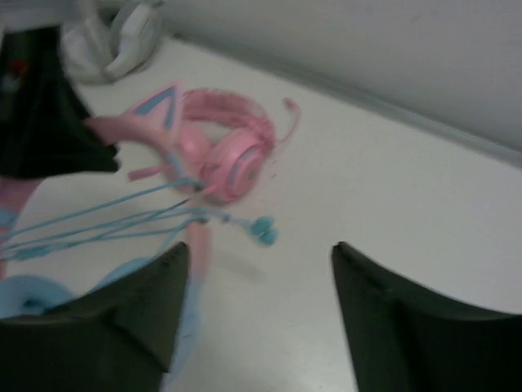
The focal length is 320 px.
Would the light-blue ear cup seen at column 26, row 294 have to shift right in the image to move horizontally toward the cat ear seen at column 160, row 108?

Yes

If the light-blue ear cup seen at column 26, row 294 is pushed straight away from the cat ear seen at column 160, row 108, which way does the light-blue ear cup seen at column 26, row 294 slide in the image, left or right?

Left

